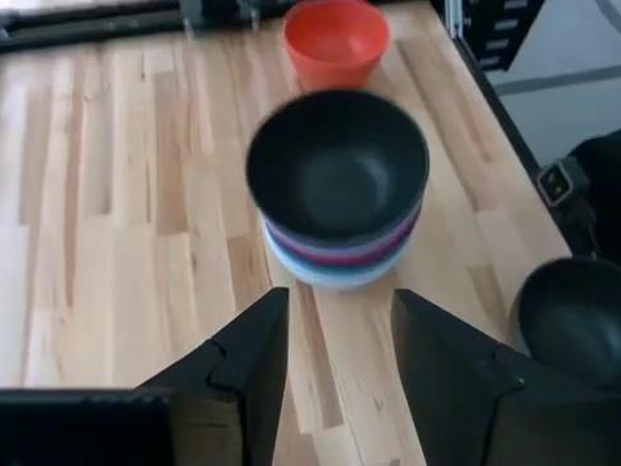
The red bowl at (334, 40) lies at roughly 64 cm from the camera.
Relative to the camera, the lone black bowl at (598, 325) sits at a depth of 43 cm.
Of pixel (356, 149) and pixel (170, 288), the one farther from the camera is pixel (170, 288).
Of pixel (271, 131) and pixel (65, 159), the one sitting further away is pixel (65, 159).
The estimated depth of pixel (360, 416) from the camera is 41 cm.
